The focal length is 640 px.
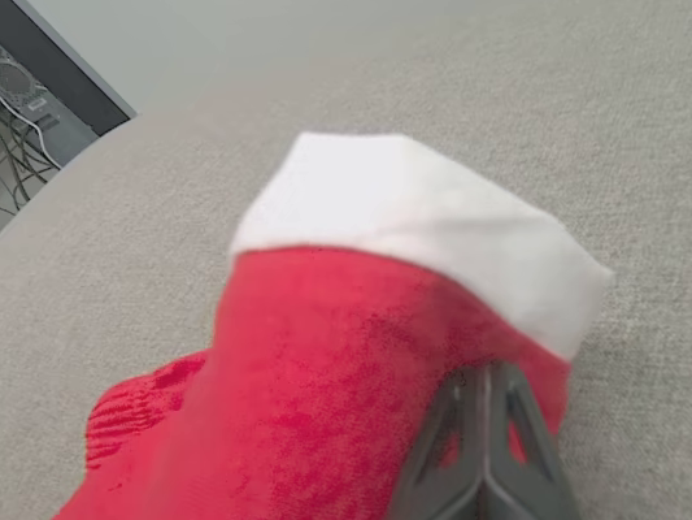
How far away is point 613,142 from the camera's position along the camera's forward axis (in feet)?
0.599

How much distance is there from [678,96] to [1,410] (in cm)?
30.8

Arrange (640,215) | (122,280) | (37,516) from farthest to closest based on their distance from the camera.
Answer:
(122,280) → (37,516) → (640,215)

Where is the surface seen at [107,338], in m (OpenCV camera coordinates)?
(-0.100, 0.035, 0.296)

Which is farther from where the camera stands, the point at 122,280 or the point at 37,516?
the point at 122,280

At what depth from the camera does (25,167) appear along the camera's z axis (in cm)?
147.3

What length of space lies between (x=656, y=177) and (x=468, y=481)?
0.122m

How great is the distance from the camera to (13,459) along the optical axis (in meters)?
0.276

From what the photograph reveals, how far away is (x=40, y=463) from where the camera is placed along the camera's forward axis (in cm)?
26.1

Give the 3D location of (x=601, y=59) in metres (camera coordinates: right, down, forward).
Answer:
(0.089, -0.071, 0.220)

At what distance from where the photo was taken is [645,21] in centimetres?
22.4

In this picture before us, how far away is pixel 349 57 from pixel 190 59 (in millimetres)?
557

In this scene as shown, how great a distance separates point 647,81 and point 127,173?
0.346 m

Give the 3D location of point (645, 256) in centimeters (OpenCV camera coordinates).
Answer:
(7.2, -0.1, 14.6)

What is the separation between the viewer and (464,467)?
0.252 feet

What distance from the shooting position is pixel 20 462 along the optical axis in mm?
272

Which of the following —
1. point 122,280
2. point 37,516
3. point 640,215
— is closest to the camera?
point 640,215

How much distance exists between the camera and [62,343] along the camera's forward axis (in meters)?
0.321

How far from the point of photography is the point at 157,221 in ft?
1.169

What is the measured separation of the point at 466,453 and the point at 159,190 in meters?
0.339

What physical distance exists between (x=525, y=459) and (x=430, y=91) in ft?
0.732

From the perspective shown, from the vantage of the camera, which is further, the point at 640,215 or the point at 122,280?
the point at 122,280
